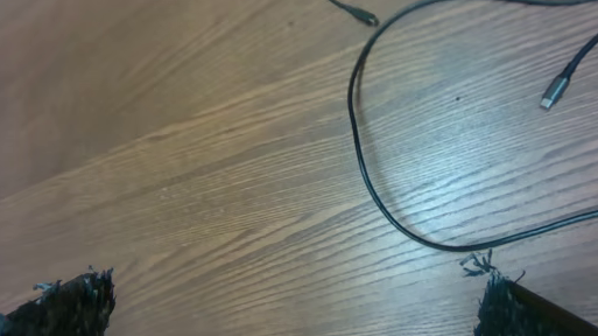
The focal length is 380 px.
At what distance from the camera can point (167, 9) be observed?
0.55m

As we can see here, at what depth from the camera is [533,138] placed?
318 mm

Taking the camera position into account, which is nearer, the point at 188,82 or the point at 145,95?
the point at 188,82

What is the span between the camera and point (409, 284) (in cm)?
34.5

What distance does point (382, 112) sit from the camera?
14.96 inches

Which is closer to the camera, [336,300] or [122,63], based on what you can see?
[336,300]

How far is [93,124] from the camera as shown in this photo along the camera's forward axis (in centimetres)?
58.1

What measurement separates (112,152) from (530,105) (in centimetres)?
52.7

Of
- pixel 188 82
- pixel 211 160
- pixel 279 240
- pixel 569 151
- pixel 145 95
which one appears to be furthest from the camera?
pixel 145 95

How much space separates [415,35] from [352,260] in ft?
0.77

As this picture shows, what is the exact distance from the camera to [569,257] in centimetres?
29.6

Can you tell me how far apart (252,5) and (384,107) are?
9.06 inches

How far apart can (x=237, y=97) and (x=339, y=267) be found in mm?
237

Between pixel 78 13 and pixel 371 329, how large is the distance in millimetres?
686

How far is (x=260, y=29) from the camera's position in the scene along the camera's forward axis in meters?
0.47

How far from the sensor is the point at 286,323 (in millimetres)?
393

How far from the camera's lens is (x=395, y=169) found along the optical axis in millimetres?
366

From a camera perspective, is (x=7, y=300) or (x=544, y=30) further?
(x=7, y=300)

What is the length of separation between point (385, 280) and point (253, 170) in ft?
0.61

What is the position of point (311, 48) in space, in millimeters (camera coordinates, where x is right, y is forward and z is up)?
(15, 429, 137)

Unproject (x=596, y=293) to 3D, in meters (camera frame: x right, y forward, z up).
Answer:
(0.225, 0.286, -0.095)

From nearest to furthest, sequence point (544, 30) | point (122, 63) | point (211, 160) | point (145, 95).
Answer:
point (544, 30)
point (211, 160)
point (145, 95)
point (122, 63)

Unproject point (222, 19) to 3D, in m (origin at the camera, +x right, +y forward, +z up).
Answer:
(-0.103, 0.498, 0.199)
